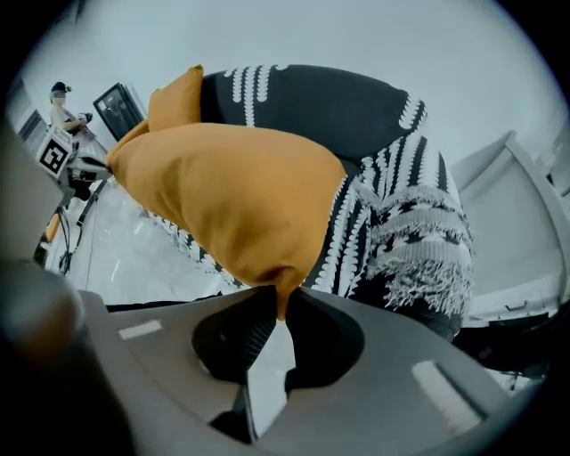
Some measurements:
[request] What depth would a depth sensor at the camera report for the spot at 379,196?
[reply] 363mm
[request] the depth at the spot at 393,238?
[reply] 222mm
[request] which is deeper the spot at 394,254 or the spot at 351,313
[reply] The spot at 394,254
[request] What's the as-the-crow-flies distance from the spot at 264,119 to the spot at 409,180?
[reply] 588mm
